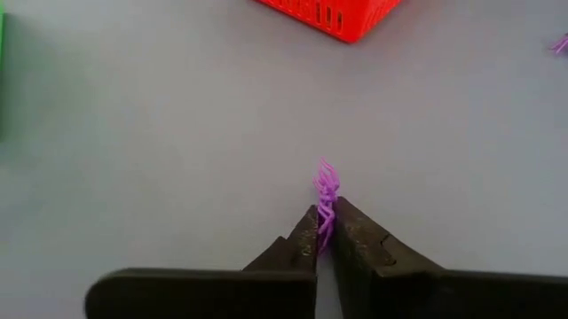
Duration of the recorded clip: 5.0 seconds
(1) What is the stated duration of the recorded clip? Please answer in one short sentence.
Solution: The stated duration of the recorded clip is 5.0 seconds.
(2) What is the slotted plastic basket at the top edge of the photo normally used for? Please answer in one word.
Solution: Storage
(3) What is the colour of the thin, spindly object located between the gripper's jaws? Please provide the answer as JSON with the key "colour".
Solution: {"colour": "purple"}
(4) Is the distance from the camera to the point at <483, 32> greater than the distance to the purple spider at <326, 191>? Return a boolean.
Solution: True
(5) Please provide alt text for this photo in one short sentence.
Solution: A black gripper is positioned around a spindly purple object above a grey surface, with a red basket at the top edge.
